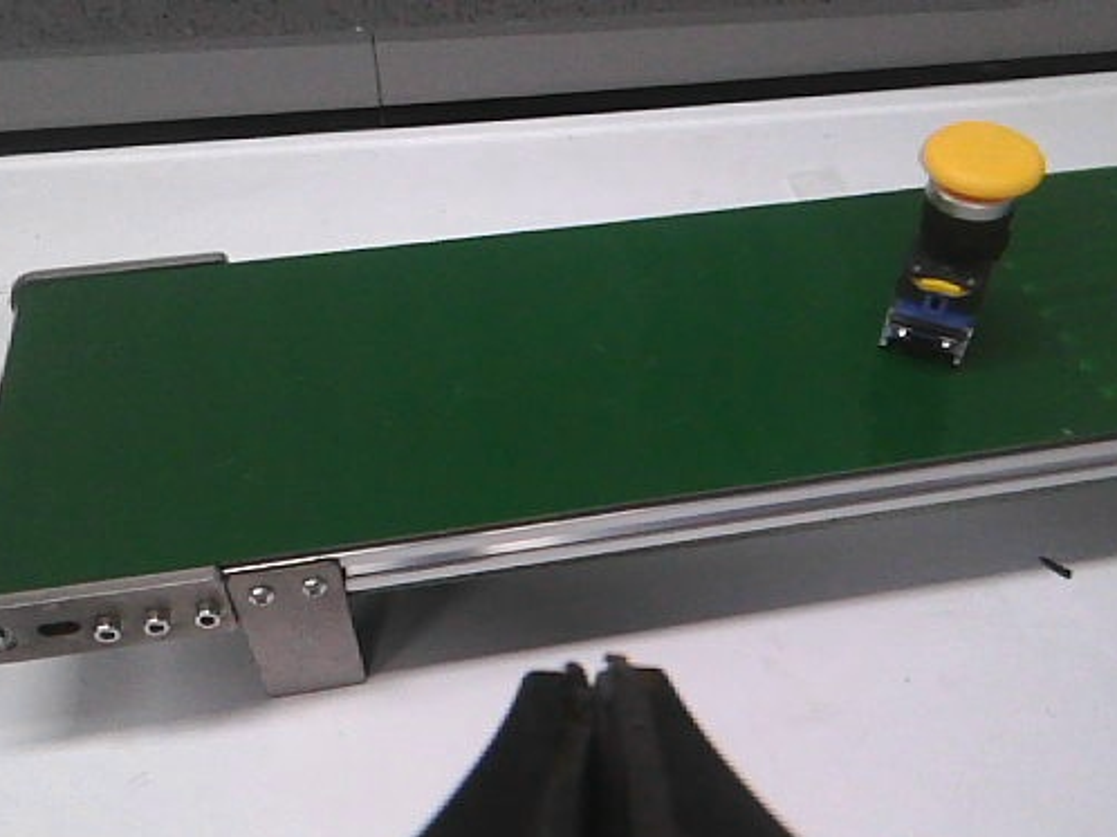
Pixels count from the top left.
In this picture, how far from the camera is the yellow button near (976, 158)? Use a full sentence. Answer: The distance from the camera to the yellow button near (976, 158) is 34.7 centimetres.
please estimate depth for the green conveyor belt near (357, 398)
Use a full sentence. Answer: Measured from the camera, the green conveyor belt near (357, 398) is 37.9 centimetres away.
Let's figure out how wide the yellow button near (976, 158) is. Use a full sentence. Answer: The true width of the yellow button near (976, 158) is 3.7 centimetres.
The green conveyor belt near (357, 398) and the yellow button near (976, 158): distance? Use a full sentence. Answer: The green conveyor belt near (357, 398) and the yellow button near (976, 158) sit about 21.6 centimetres from each other.
